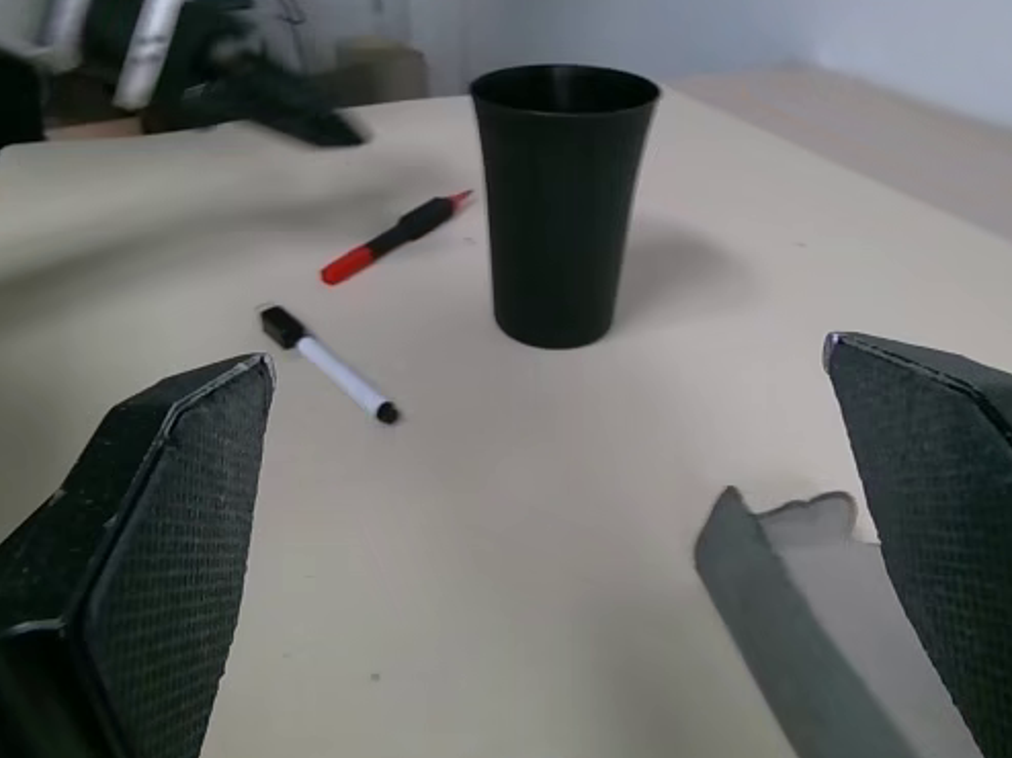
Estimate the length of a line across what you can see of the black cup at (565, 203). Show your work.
True size ≈ 13.4 cm
Edge pixels: (565, 66), (565, 347)
Apparent size = 347 - 66 = 281 px
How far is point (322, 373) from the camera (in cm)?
37.3
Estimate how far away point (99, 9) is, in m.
0.389
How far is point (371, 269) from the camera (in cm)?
45.8
